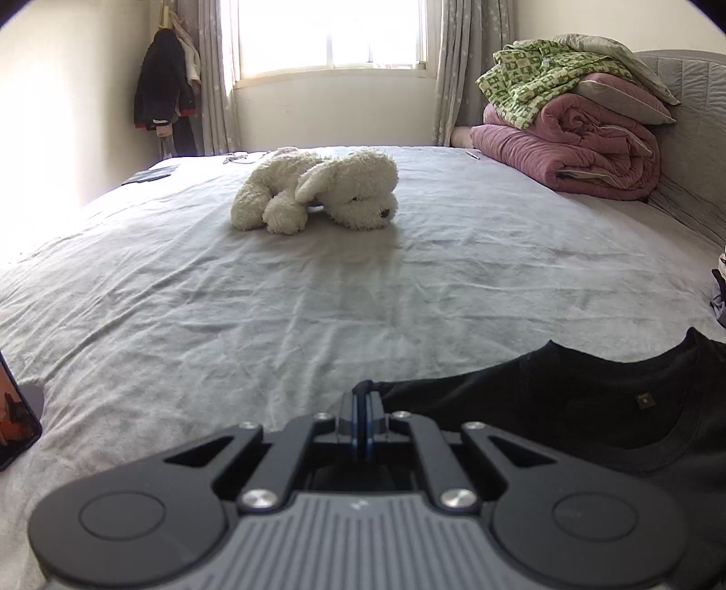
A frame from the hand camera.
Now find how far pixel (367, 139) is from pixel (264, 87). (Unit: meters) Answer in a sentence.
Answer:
The real-world distance between pixel (264, 87) and pixel (367, 139) is approximately 0.85 m.
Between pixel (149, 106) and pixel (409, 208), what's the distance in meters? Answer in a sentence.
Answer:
The straight-line distance between pixel (149, 106) and pixel (409, 208) is 2.11 m.
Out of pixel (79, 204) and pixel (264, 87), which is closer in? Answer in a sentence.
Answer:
In the comparison between pixel (79, 204) and pixel (264, 87), the closer to the camera is pixel (79, 204).
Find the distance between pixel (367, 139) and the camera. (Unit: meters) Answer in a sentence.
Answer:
The depth of pixel (367, 139) is 2.15 m.
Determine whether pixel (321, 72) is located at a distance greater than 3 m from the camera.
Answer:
no
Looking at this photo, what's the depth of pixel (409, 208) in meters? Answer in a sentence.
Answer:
Pixel (409, 208) sits 0.56 m from the camera.
